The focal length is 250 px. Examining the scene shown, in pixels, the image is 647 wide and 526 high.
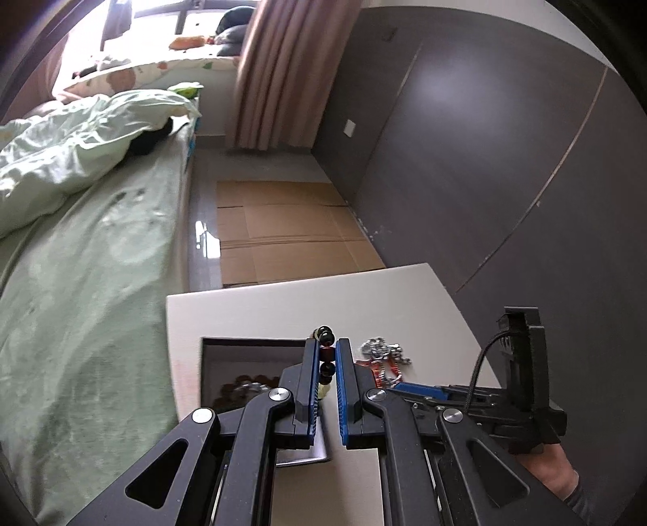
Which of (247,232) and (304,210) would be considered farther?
(304,210)

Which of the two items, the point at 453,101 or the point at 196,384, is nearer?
the point at 196,384

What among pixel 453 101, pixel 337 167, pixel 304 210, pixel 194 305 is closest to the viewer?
pixel 194 305

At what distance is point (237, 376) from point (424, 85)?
1.098 m

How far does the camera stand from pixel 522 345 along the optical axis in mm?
142

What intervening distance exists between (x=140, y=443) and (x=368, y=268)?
3.271 ft

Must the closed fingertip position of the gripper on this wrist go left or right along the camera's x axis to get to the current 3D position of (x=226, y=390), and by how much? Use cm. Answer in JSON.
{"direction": "left", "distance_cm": 9.2}

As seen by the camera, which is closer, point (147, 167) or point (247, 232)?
point (147, 167)

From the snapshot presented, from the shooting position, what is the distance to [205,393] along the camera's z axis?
0.181 meters

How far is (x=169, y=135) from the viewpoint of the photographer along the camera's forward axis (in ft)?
1.717

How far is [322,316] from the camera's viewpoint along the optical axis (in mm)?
319

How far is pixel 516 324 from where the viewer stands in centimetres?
15.0

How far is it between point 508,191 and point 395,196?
51.2 centimetres

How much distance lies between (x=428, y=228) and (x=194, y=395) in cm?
88.3

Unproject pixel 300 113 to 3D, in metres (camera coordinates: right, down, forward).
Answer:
(-0.157, -1.061, 1.311)

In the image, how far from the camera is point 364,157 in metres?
1.132

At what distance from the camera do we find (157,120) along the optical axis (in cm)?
43.1

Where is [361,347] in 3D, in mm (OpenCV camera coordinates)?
(46, 84, 307)

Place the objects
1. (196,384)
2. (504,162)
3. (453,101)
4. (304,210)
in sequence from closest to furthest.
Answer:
(196,384) < (504,162) < (453,101) < (304,210)

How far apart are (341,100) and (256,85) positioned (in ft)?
1.675

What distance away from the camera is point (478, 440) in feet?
0.160

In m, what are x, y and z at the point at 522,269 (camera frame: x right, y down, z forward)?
(0.556, -0.034, 0.540)

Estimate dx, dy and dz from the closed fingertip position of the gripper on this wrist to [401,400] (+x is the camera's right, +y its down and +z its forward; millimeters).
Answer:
(25, 4, -59)

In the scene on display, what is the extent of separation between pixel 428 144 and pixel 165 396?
3.332 feet

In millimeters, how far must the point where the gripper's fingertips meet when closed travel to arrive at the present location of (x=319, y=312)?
191

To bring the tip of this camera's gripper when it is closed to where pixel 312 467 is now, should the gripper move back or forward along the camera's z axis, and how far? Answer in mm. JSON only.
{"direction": "forward", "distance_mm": 69}

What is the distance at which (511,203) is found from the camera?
539 mm
